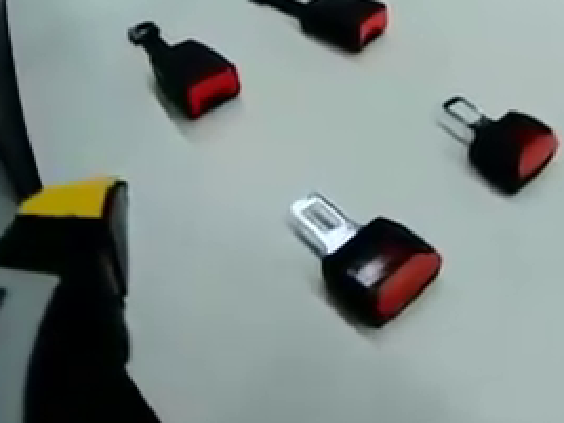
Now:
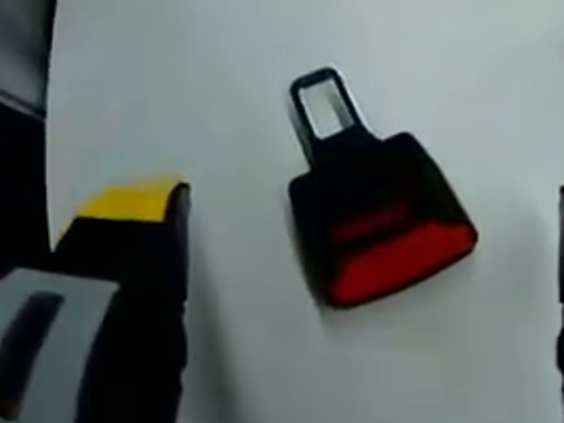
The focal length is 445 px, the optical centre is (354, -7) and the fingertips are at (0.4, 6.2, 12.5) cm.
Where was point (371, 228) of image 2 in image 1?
[380, 270]
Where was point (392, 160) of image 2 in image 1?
[378, 232]
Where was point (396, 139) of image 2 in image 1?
[375, 222]
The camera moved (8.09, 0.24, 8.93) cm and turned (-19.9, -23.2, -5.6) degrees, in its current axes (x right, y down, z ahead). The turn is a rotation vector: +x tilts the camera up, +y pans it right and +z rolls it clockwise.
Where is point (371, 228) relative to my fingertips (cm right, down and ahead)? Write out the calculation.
Same point in image 1: (380, 270)
Lens distortion: noticeable, but triangulation still works here
With the camera's turn undone = (380, 270) rotated by (19.9, 23.2, 5.6) degrees = (539, 111)
Shift in x = 539 - 371 = 168 px
Pixels from centre = 539 - 354 = 185 px
Depth = (focal length * move right - pixels from centre * move ahead) / shift = (445 * 8.09 - 185 * 8.93) / 168 = (3600.05 - 1652.05) / 168 = 1948 / 168 = 11.6 cm
Right of the camera ≈ 0.5 cm
Down from the camera ≈ 6.8 cm
From the fingertips = (right, down, depth) - fingertips = (0.5, 6.8, 11.6) - (0.4, 6.2, 12.5) = (0.1, 0.6, -0.9) cm
Between the fingers? yes
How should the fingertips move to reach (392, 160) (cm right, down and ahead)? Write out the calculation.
Same point in image 1: (378, 232)
Lens distortion: noticeable, but triangulation still works here
With the camera's turn undone = (378, 232) rotated by (19.9, 23.2, 5.6) degrees = (543, 80)
Shift in x = 543 - 392 = 151 px
Pixels from centre = 543 - 354 = 189 px
Depth = (focal length * move right - pixels from centre * move ahead) / shift = (445 * 8.09 - 189 * 8.93) / 151 = (3600.05 - 1687.77) / 151 = 1912.28 / 151 = 12.7 cm
Right of the camera ≈ 1.1 cm
Down from the camera ≈ 5.0 cm
From the fingertips = (right, down, depth) - fingertips = (1.1, 5.0, 12.7) - (0.4, 6.2, 12.5) = (0.7, -1.2, 0.2) cm
Between the fingers? maybe
